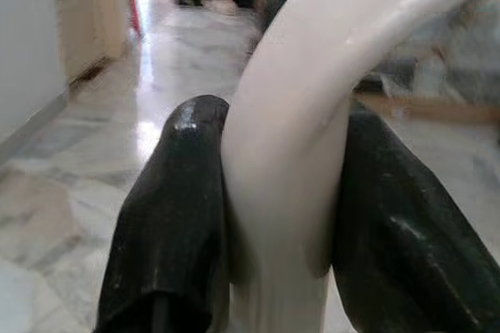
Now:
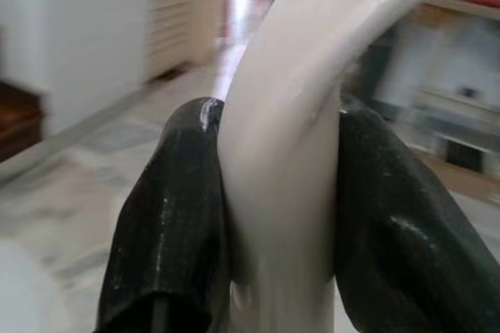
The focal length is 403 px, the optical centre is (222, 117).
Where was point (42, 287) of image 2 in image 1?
[23, 280]
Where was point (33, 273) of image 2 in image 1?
[10, 271]
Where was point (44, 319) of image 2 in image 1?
[33, 304]
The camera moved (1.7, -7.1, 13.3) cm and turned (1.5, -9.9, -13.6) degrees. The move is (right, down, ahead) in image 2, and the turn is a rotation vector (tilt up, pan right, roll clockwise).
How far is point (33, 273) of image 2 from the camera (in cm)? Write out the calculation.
Same point in image 1: (10, 271)
Lens distortion: small
Without the rotation = (10, 271) rotated by (-1.5, 9.9, 13.6) degrees = (62, 228)
Disparity in y = 228 - 273 = -45 px
Pixels from centre = 228 - 117 = 111 px
Depth = (focal length × move down - pixels from centre × move ahead) / disparity = (403 × (-7.1) - 111 × 13.3) / (-45) = (-2861.3 - 1476.3) / (-45) = -4337.6 / (-45) = 96.4 cm
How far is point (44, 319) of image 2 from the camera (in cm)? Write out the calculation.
Same point in image 1: (33, 304)
Lens distortion: small
Without the rotation = (33, 304) rotated by (-1.5, 9.9, 13.6) degrees = (74, 264)
Disparity in y = 264 - 319 = -55 px
Pixels from centre = 264 - 117 = 147 px
Depth = (focal length × move down - pixels from centre × move ahead) / disparity = (403 × (-7.1) - 147 × 13.3) / (-55) = (-2861.3 - 1955.1) / (-55) = -4816.4 / (-55) = 87.6 cm
